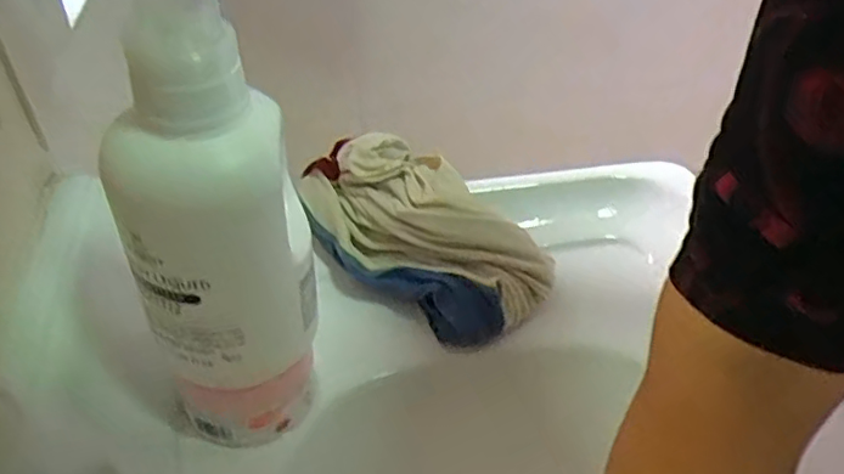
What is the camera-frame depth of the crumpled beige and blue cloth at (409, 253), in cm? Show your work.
Opposite edges: (328, 154), (520, 326)
True size parallel to the image plane ≈ 19.0 cm
Size in pixels = √((520 - 328)² + (326 - 154)²) = 258 px
Focal length ≈ 700 px
Depth = focal length × true size / size in pixels = 700 × 19.0 / 258 = 51.6 cm
